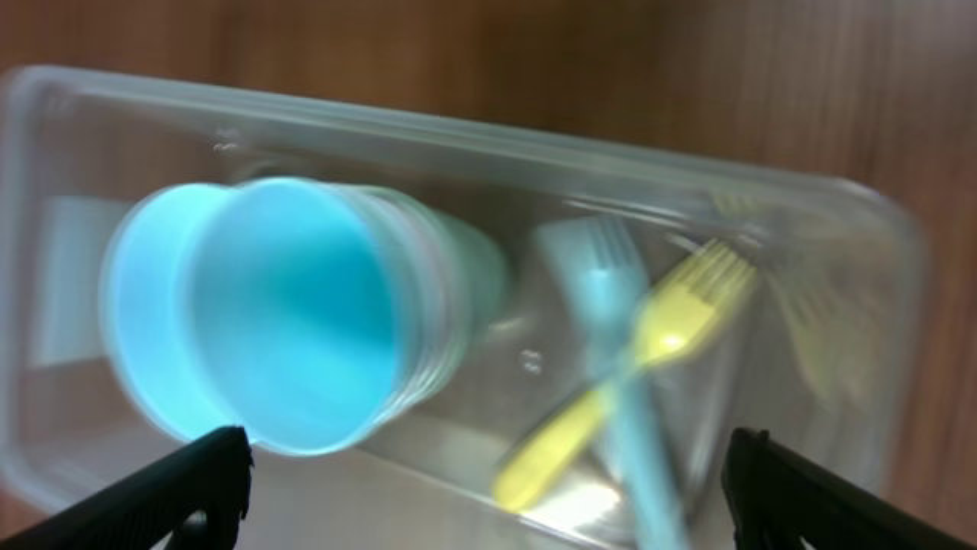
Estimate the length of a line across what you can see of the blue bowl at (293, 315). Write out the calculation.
Actual size ~ 7.6 cm
Opposite edges: (274, 179), (317, 452)
Size in pixels = sqrt((317 - 274)**2 + (452 - 179)**2) = 276 px
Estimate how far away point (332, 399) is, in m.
0.151
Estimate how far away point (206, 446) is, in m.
0.082
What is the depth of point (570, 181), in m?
0.229
